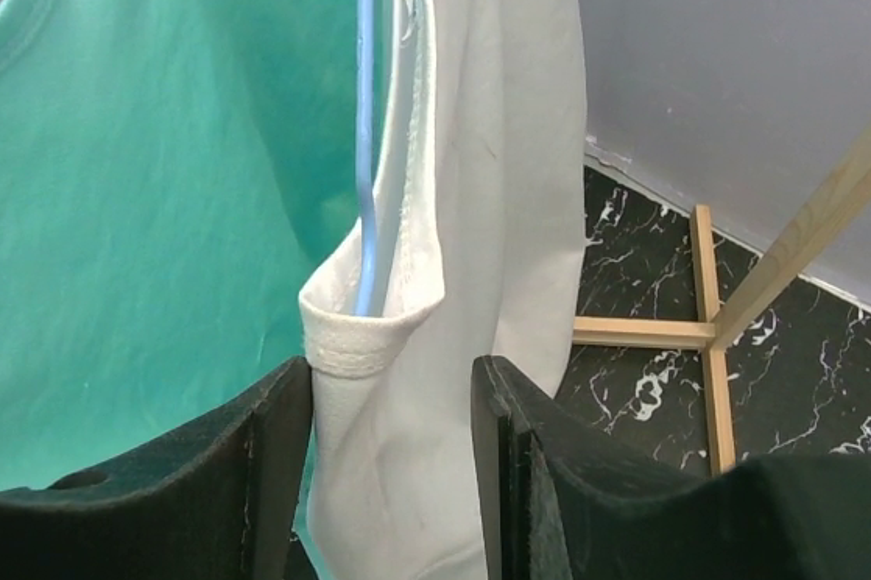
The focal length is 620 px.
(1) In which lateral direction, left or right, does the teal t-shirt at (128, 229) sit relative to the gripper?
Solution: Left.
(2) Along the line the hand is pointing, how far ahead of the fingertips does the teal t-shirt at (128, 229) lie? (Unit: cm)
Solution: 8.4 centimeters.
